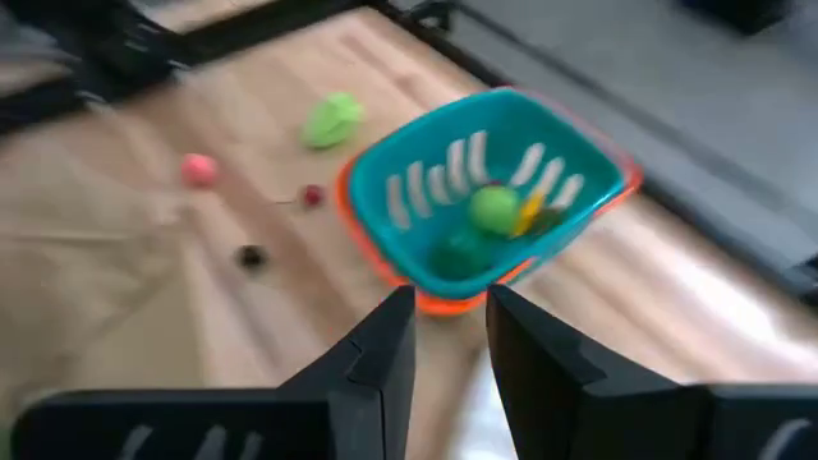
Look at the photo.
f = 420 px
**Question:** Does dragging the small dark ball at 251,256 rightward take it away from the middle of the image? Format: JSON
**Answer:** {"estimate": "no"}

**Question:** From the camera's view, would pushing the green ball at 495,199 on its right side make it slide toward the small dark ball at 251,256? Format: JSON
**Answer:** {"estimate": "yes"}

